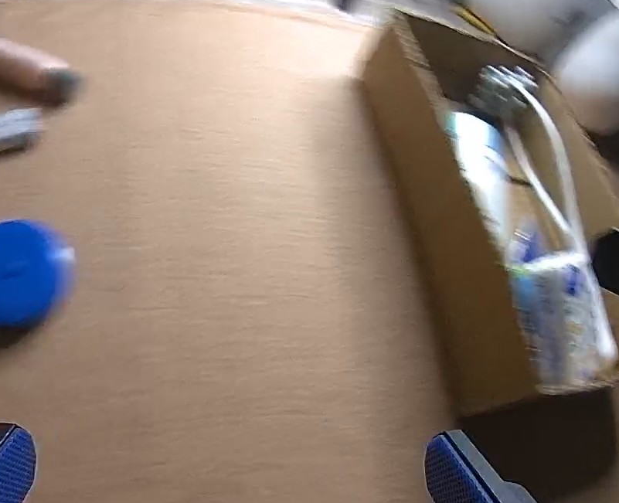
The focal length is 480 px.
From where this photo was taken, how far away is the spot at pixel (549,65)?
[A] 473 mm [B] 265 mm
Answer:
A
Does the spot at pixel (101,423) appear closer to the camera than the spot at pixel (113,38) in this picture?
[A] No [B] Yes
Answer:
B
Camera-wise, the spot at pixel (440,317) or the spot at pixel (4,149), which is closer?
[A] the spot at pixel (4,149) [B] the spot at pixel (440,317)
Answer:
A
